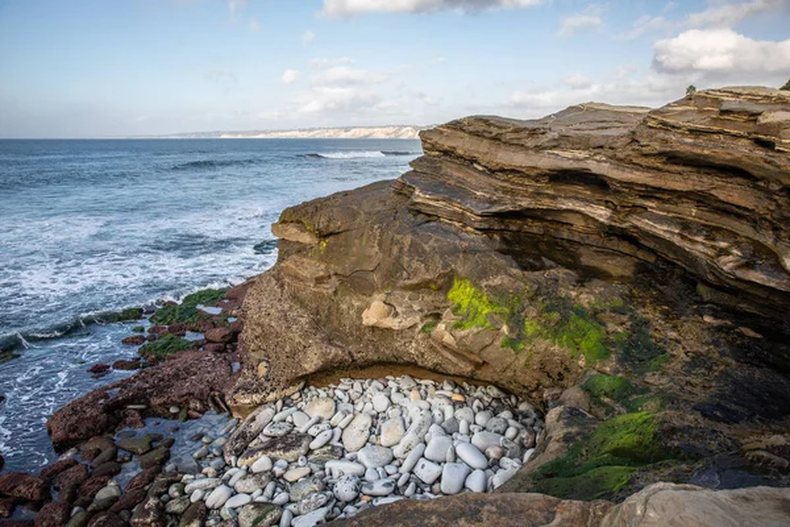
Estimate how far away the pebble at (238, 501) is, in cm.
710.2
